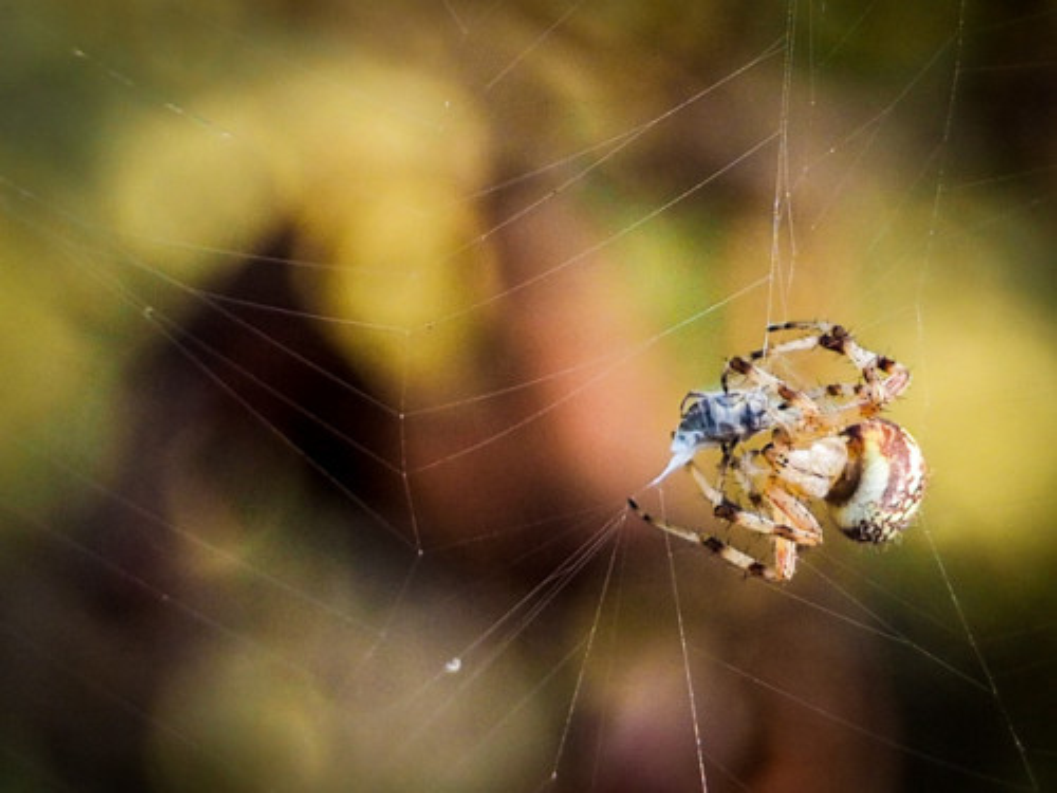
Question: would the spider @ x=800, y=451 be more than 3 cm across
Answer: Nope.

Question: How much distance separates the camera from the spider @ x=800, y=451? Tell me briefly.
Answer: The depth of the spider @ x=800, y=451 is 11 cm.

